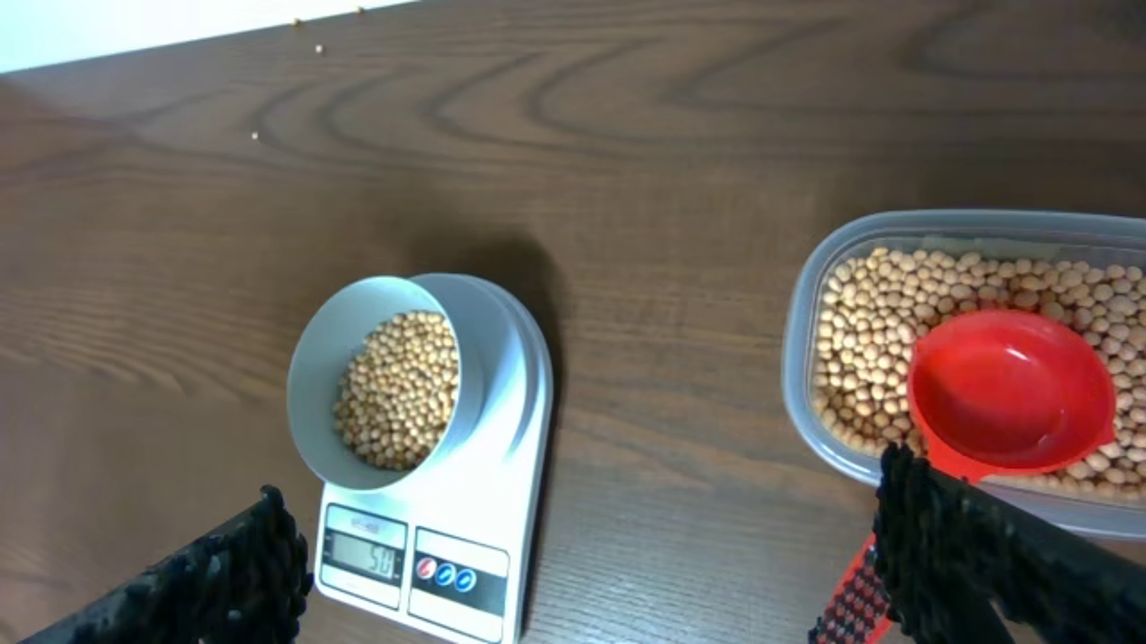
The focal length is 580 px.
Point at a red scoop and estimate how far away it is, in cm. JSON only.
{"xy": [1009, 378], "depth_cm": 23.5}
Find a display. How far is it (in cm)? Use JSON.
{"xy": [364, 555], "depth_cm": 37.7}
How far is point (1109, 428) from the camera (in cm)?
20.4
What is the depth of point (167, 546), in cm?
46.7
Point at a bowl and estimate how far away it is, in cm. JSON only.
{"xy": [364, 305], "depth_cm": 35.0}
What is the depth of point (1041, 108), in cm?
30.0
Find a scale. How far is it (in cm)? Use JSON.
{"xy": [423, 542], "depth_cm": 35.9}
